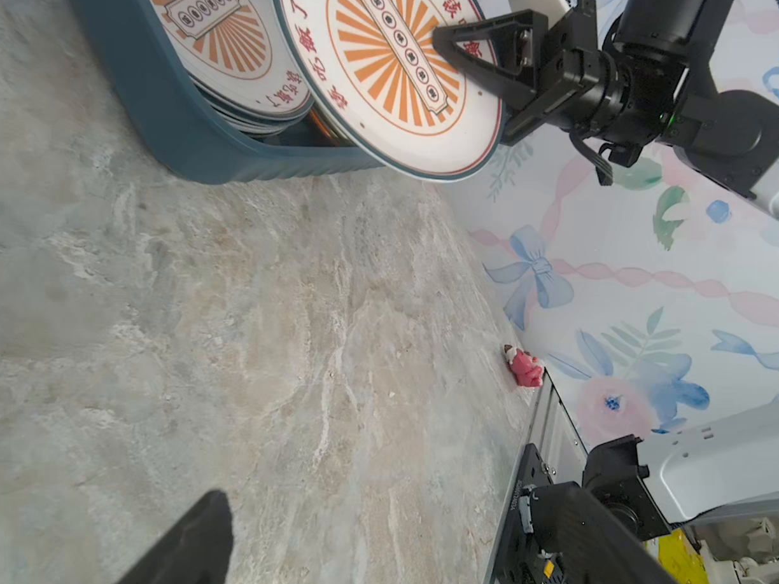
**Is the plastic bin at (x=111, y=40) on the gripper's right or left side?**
left

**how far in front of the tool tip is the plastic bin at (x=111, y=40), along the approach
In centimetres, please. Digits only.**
21.4

